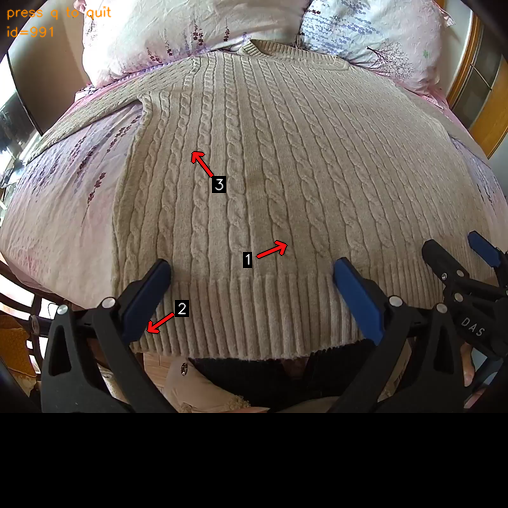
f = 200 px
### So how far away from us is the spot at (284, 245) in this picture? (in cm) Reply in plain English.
The spot at (284, 245) appears at a camera distance of 11.5 centimetres.

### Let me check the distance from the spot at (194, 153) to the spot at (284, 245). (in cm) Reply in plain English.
The vector from the spot at (194, 153) to the spot at (284, 245) has a length of 10.2 centimetres.

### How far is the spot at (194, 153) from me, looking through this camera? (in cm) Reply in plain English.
Looking through the camera, the spot at (194, 153) is about 15.2 centimetres away.

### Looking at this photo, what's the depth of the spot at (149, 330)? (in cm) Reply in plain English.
The range from the camera to the spot at (149, 330) is 8.6 centimetres.

